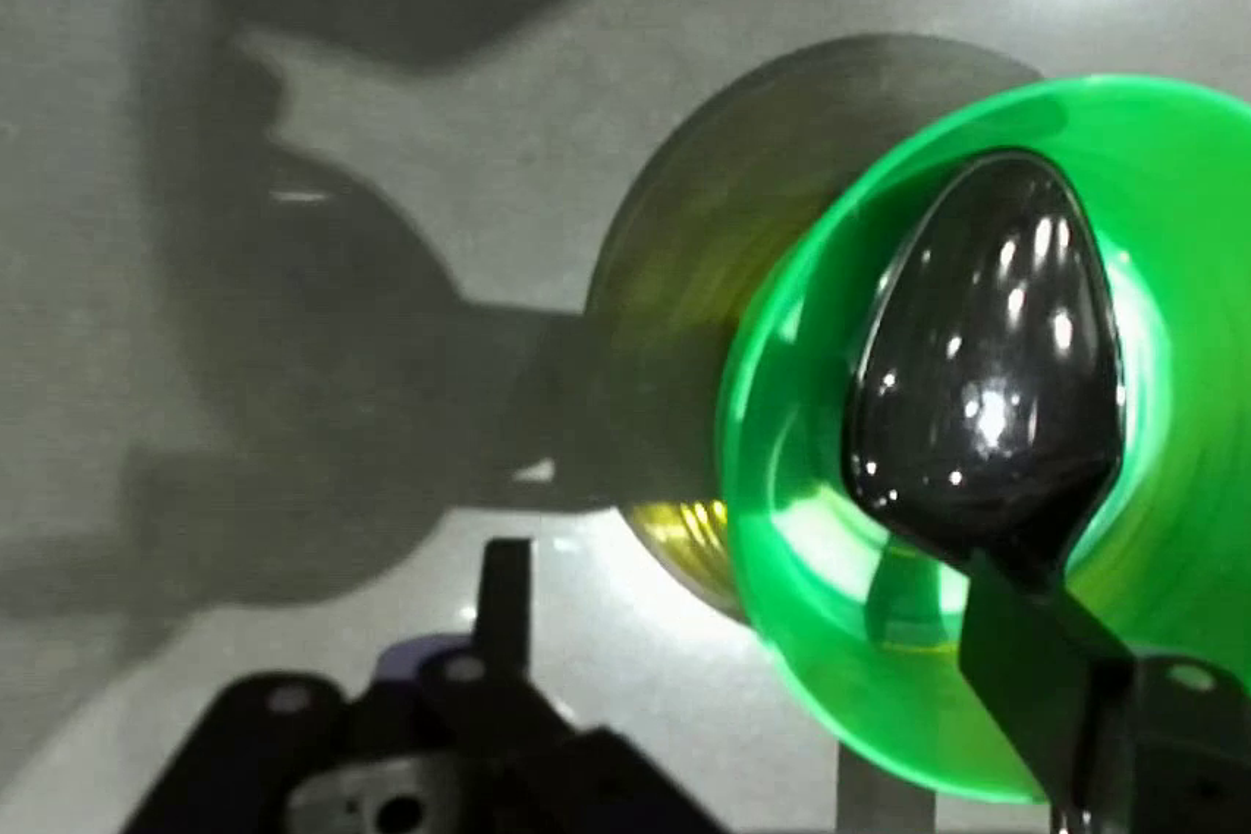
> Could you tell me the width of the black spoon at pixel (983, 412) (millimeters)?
42 mm
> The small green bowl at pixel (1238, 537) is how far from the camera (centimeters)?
19.8 cm
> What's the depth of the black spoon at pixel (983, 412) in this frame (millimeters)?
175 mm
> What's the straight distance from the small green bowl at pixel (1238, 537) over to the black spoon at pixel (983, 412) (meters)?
0.064 m
